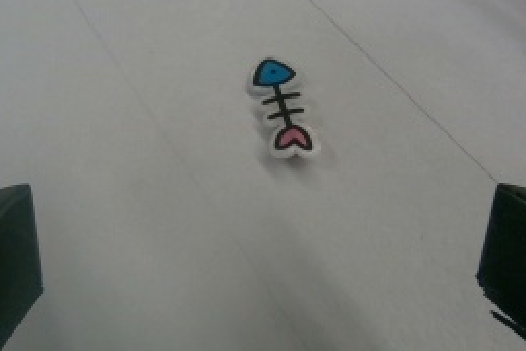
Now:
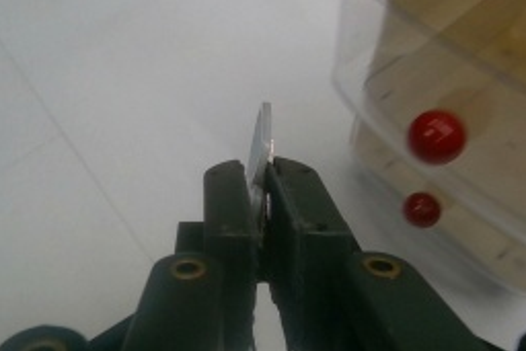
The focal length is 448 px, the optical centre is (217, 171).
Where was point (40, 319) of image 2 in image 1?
[182, 82]
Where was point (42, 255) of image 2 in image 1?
[176, 12]
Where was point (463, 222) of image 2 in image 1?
out of view
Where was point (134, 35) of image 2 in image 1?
out of view
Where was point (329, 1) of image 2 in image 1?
out of view
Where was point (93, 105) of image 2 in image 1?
out of view
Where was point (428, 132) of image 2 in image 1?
out of view
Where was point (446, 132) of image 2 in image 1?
out of view
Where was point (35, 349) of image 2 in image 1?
on the gripper
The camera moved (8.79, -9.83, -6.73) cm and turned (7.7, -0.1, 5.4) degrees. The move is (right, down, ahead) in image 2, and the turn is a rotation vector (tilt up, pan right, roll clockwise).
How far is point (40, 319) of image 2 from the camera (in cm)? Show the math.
Match in image 1: (182, 82)
Lens distortion: small
With the camera's turn undone = (182, 82) rotated by (-7.7, 0.1, -5.4) degrees = (178, 147)
Parallax in y = 147 - 319 = -172 px
Pixels from centre = 147 - 171 = -24 px
Depth = (focal length * move down - pixels from centre * move ahead) / parallax = (448 * (-9.83) - (-24) * (-6.73)) / (-172) = (-4403.84 - 161.52) / (-172) = -4565.36 / (-172) = 26.5 cm
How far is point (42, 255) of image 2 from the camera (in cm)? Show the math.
Match in image 1: (176, 12)
Lens distortion: small
With the camera's turn undone = (176, 12) rotated by (-7.7, 0.1, -5.4) degrees = (167, 81)
Parallax in y = 81 - 255 = -174 px
Pixels from centre = 81 - 171 = -90 px
Depth = (focal length * move down - pixels from centre * move ahead) / parallax = (448 * (-9.83) - (-90) * (-6.73)) / (-174) = (-4403.84 - 605.7) / (-174) = -5009.54 / (-174) = 28.8 cm
